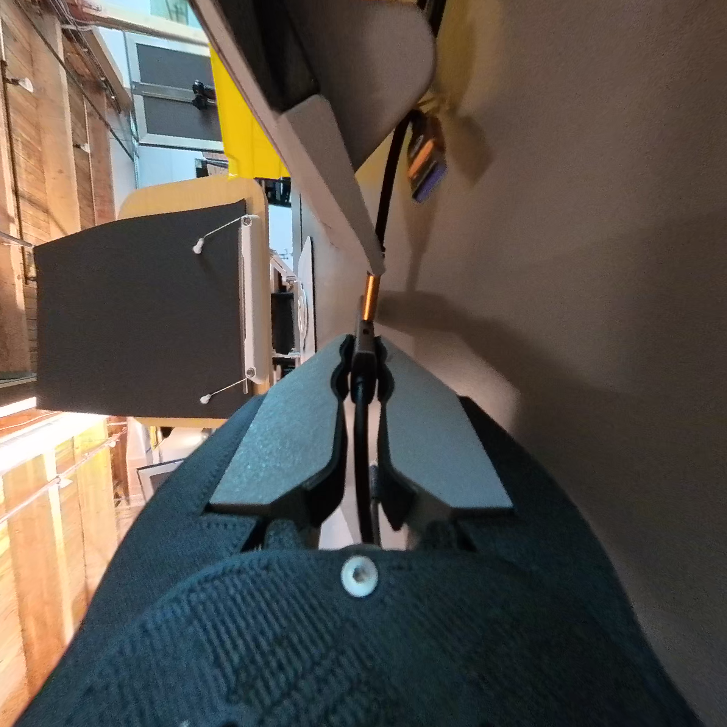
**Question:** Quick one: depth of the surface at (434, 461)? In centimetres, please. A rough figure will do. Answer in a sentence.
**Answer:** The surface at (434, 461) has a depth from the camera of 7 cm.

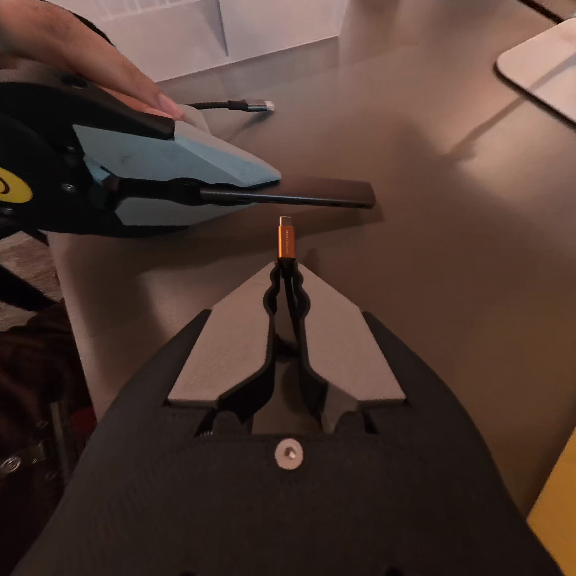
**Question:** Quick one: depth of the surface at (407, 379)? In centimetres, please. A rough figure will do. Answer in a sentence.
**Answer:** The surface at (407, 379) has a depth from the camera of 7 cm.

